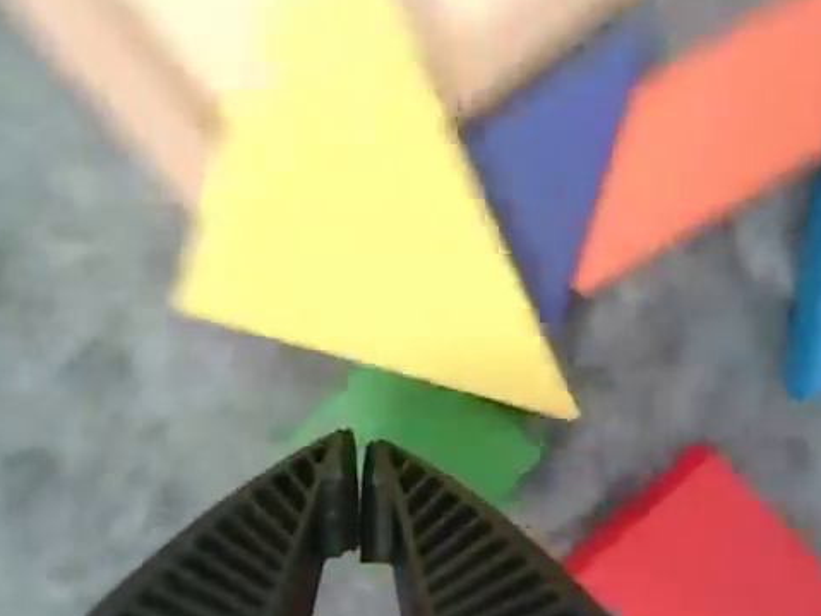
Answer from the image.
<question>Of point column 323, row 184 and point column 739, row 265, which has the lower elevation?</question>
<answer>point column 739, row 265</answer>
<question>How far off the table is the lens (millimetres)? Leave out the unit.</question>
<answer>138</answer>
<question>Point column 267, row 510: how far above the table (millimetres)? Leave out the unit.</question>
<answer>39</answer>
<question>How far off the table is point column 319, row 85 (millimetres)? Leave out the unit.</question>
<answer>21</answer>
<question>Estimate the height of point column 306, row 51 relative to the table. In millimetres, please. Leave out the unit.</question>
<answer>21</answer>
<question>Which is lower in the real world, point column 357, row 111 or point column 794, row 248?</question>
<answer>point column 794, row 248</answer>
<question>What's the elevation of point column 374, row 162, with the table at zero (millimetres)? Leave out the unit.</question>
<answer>23</answer>
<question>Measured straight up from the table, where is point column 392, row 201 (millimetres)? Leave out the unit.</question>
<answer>24</answer>
